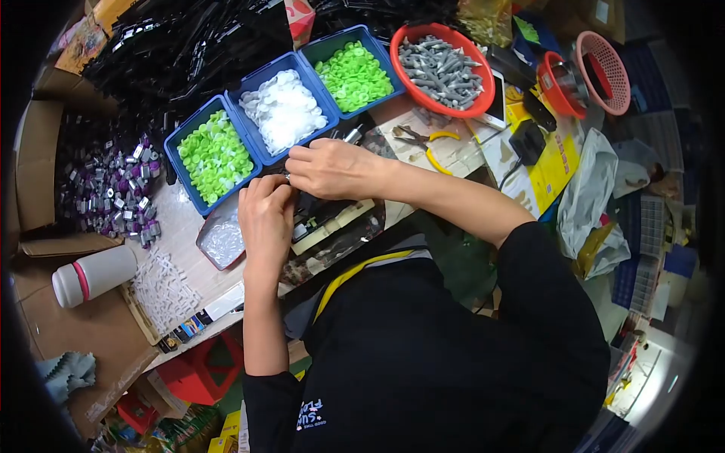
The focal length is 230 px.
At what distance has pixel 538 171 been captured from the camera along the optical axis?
0.408m

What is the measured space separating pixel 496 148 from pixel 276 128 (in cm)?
39.5

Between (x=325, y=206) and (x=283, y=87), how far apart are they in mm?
192

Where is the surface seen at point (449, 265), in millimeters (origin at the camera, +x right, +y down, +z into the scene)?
(404, 201, 992)

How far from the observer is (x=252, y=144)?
281 millimetres

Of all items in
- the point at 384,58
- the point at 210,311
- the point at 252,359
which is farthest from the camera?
the point at 210,311

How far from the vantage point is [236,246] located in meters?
0.327

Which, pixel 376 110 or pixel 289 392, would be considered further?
pixel 376 110

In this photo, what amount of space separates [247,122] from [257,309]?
10.11 inches

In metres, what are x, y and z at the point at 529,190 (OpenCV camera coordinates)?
(0.371, -0.068, 0.410)

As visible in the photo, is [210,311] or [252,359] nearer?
[252,359]

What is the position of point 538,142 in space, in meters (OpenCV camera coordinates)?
(0.364, -0.162, 0.351)

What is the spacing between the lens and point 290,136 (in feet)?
0.985

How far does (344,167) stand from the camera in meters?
0.251

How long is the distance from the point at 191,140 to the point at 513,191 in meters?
0.584

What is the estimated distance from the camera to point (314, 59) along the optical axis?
29.7 centimetres

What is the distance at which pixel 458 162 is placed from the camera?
38.3cm

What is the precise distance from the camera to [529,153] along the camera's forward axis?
0.364 m

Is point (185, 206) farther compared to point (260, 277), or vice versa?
point (185, 206)

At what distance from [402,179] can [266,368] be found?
12.25 inches

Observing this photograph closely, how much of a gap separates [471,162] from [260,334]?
0.440 metres

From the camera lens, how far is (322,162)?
0.248 metres

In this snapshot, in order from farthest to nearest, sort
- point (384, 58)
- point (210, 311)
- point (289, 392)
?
point (210, 311) > point (384, 58) > point (289, 392)
